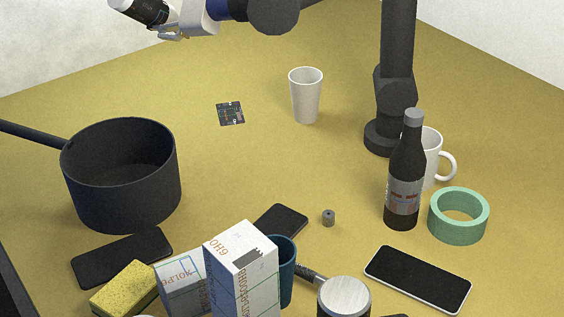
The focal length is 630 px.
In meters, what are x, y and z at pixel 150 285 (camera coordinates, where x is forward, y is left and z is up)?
(0.968, 0.203, -0.197)

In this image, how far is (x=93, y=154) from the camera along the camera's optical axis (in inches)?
46.65

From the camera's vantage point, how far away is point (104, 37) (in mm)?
1525

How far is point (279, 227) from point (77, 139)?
0.40m

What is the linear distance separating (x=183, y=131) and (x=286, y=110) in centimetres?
22.9

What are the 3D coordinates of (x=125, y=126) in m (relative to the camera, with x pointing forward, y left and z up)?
(1.184, 0.296, 0.060)

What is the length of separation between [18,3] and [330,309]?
3.247 feet

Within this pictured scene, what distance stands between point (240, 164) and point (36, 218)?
391mm

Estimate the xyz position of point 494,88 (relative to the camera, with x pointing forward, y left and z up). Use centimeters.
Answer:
(142.6, -48.5, 15.9)

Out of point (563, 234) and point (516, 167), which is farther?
point (516, 167)

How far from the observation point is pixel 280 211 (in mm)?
1119

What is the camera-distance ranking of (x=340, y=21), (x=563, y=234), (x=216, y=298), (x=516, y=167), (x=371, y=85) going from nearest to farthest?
(x=216, y=298), (x=563, y=234), (x=516, y=167), (x=371, y=85), (x=340, y=21)

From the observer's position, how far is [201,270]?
922 millimetres

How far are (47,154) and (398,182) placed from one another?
28.27 inches

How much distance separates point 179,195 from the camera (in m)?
1.15

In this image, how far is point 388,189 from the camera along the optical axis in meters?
1.05

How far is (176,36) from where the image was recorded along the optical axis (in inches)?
41.54

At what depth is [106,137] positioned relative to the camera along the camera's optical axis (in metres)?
1.19

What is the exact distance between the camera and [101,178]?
1.21 meters

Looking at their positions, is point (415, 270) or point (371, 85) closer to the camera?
point (415, 270)

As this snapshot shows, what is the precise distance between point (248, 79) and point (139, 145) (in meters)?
0.37

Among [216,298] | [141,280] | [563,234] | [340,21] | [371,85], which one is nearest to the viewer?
[216,298]
